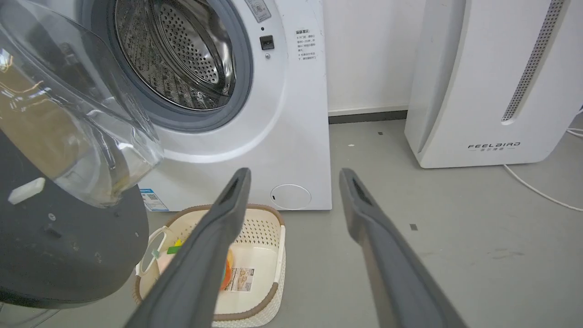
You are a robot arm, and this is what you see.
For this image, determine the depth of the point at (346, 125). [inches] 39.6 in
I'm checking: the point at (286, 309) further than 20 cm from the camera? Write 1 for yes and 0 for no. 1
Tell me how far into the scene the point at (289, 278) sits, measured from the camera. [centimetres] 54.2 cm
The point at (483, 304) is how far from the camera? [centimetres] 43.5 cm
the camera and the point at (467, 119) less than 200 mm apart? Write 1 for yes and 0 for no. 0
